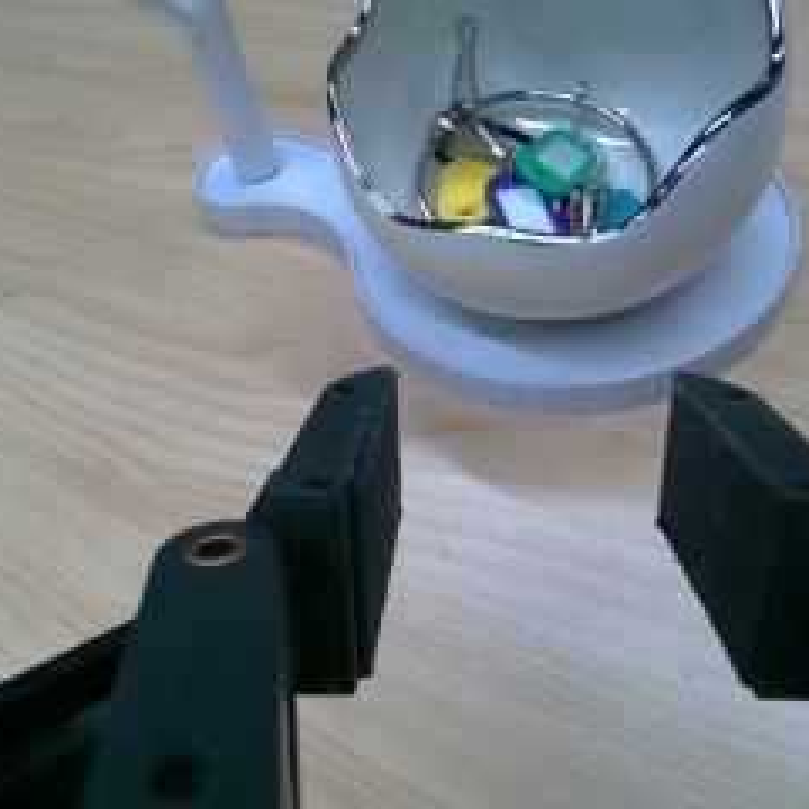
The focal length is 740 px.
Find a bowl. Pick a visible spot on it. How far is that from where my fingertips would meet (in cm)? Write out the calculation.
Where the fingertips would meet: at (531, 447), depth ≈ 11.2 cm
Bowl: at (665, 69), depth ≈ 25.3 cm
Forward = object depth − fingertip depth = 25.3 − 11.2 = 14.1 cm
Right of the fingertips ≈ 5.8 cm
Down from the fingertips ≈ -12.2 cm
Total distance = √(forward² + right² + down²) = √(14.1² + 5.8² + (-12.2)²) = 19.5 cm
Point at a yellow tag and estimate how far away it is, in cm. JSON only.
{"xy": [466, 173], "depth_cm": 26.3}
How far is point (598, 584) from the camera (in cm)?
20.4
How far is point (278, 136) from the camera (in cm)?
34.4
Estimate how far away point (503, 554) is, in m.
0.213
